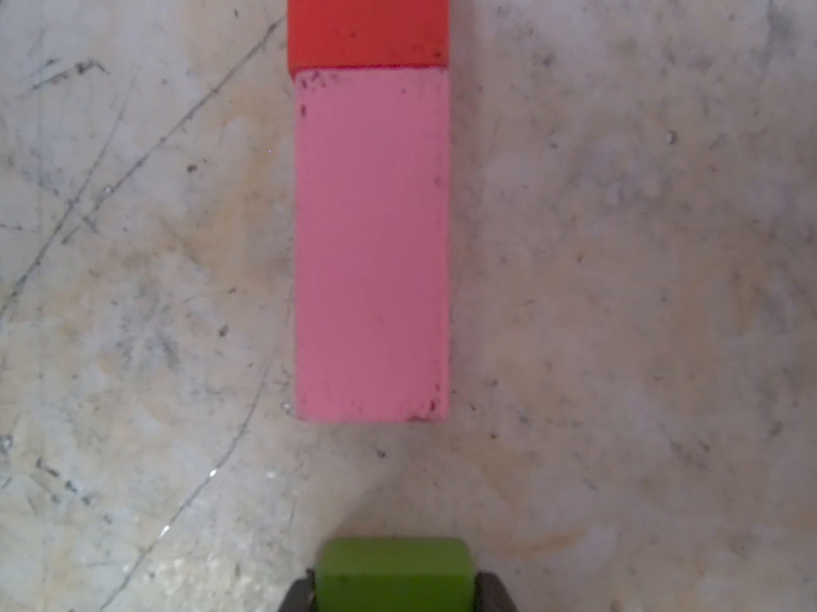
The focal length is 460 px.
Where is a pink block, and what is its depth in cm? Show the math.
Pixel: (374, 115)
Edges: (295, 245), (447, 245)
Apparent size = 447 - 295 = 152 px
Physical size ≈ 2.8 cm
Depth = focal length * physical size / apparent size = 460 * 2.8 / 152 = 8.5 cm
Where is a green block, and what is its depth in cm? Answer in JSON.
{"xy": [393, 586], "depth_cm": 8.7}
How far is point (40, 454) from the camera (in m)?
0.10
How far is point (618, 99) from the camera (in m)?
0.10
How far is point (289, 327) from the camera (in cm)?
10.0
